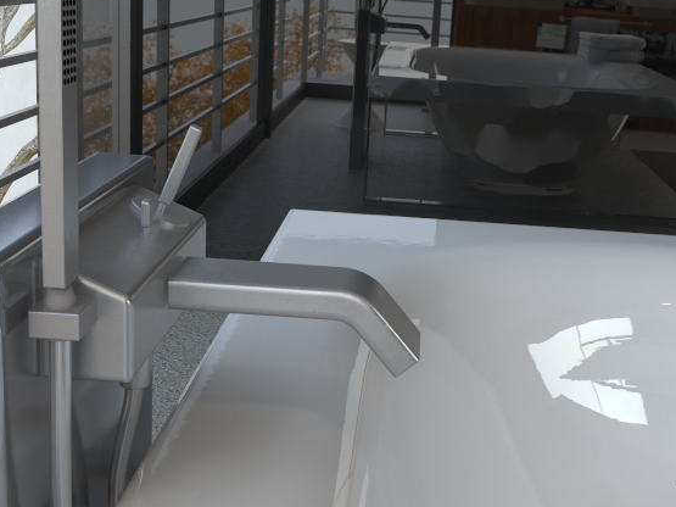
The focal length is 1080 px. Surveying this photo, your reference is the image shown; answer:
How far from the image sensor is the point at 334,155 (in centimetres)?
299

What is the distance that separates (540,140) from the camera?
293 centimetres

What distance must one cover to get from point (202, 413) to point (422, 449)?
0.42 meters

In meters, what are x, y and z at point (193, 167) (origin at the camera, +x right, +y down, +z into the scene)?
(-0.40, -0.24, 3.03)

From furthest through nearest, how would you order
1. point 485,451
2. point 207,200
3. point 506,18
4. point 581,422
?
point 207,200, point 506,18, point 581,422, point 485,451

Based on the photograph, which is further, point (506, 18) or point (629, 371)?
point (506, 18)

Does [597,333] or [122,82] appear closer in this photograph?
[597,333]

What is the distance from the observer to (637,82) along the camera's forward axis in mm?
2866

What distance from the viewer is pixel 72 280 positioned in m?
0.74

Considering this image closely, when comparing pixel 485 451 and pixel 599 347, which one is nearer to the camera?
pixel 485 451

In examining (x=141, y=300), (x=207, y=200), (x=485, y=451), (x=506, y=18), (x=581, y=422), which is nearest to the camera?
(x=141, y=300)

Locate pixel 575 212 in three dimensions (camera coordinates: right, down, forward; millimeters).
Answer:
(662, -114, 2970)

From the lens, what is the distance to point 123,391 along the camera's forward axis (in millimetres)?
1018

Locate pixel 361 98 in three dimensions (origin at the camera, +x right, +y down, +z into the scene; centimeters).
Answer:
(6, -42, 294)

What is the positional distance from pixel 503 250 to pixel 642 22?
1444mm

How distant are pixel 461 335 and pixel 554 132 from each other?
1527mm

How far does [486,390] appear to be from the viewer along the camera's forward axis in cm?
153

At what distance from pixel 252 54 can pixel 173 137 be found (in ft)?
1.05

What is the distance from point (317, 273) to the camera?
0.90 m

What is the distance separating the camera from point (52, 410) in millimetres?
758

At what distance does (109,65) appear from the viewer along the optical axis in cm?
584

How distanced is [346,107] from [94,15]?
3.04 metres

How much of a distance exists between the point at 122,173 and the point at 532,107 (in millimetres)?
2082
